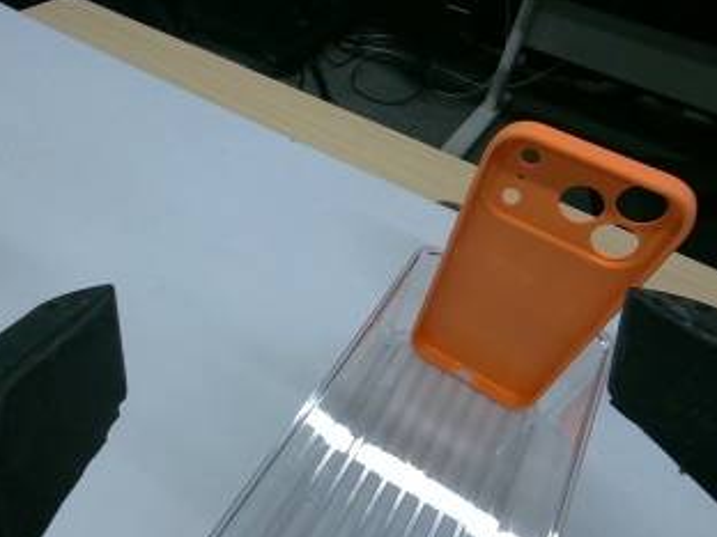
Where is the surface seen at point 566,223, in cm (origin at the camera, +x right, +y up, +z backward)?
(8.5, 1.8, -21.1)

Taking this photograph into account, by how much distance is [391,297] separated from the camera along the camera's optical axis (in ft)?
0.769

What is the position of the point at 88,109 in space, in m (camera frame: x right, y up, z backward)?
(-0.232, 0.137, -0.410)

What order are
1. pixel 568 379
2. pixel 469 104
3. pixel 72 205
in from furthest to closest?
pixel 469 104 → pixel 72 205 → pixel 568 379

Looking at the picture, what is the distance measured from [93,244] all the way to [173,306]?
0.077m

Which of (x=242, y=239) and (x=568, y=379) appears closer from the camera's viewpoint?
(x=568, y=379)

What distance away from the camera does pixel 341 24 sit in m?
1.809

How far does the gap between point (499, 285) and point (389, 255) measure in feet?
0.384

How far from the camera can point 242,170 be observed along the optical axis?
386 mm

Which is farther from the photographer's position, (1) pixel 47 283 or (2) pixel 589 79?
(2) pixel 589 79

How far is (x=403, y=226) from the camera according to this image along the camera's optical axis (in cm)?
37.0

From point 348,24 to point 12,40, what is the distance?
1.571 meters

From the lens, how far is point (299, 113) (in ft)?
1.584

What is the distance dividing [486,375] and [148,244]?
0.229 metres

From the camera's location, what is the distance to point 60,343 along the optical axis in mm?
63

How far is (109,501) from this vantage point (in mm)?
223

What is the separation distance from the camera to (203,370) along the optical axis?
0.274 m
